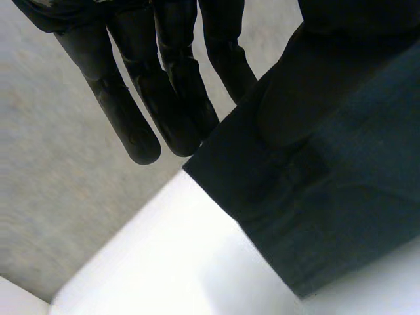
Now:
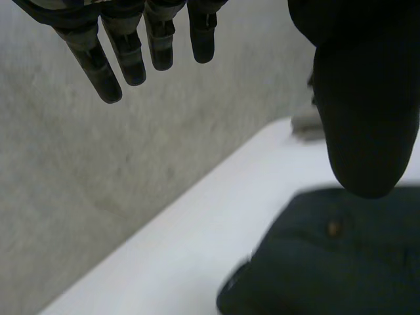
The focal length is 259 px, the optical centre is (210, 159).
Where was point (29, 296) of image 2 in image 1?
[145, 186]
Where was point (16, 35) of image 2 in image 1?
out of view
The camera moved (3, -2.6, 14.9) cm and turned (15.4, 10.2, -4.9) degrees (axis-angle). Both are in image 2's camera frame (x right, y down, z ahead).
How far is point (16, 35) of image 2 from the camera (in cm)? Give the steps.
In image 1: out of view, so can't triangulate
Estimated depth ≈ 51.7 cm
